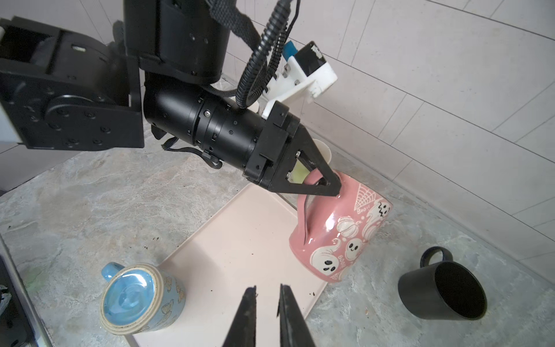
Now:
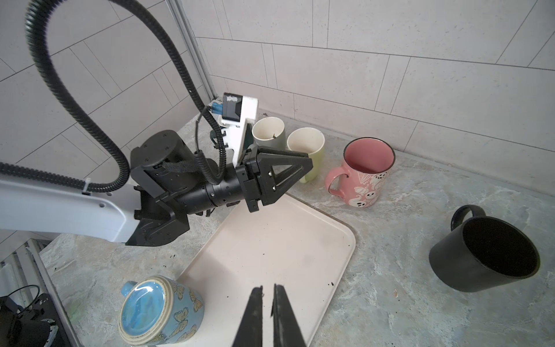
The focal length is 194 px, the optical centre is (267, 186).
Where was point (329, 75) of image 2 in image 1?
[345, 91]
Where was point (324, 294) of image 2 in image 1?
[304, 302]
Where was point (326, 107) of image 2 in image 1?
[333, 120]
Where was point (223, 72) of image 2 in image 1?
[235, 50]
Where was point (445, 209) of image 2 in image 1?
[417, 243]
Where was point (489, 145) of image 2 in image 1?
[463, 196]
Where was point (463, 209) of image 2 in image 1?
[434, 248]
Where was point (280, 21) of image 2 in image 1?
[312, 23]
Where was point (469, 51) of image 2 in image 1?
[474, 114]
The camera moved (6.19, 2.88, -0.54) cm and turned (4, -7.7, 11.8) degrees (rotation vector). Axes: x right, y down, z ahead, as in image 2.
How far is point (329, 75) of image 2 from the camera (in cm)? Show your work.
In image 1: (345, 91)
Lens distortion: small, but non-square pixels can throw off triangulation
Depth by eye ≈ 49.9 cm
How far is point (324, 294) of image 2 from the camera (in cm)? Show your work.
In image 1: (304, 302)
Lens distortion: small, but non-square pixels can throw off triangulation
Depth by eye ≈ 35.0 cm
